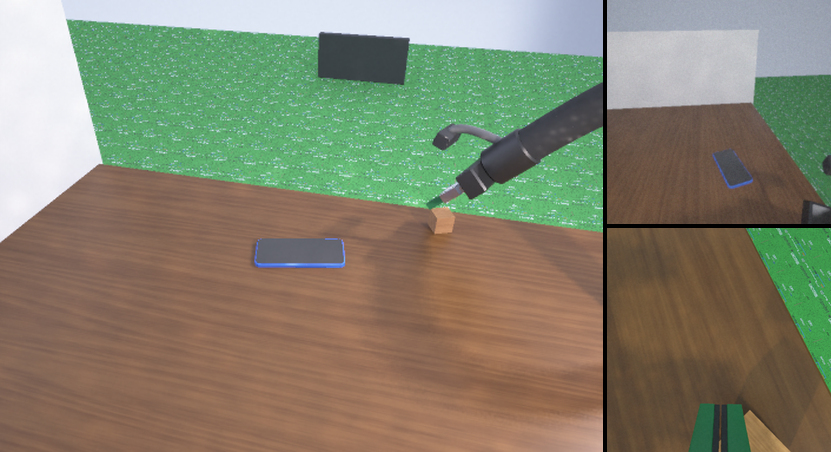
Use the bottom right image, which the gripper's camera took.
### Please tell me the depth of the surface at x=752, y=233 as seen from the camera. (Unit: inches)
46.4 in.

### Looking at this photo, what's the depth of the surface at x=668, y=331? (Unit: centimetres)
17.8 cm.

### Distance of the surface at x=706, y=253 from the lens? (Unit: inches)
7.7 in.

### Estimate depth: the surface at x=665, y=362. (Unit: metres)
0.171 m.

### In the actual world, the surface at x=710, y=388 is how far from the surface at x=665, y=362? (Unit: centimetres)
3.8 cm.

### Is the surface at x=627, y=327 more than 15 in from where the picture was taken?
No.

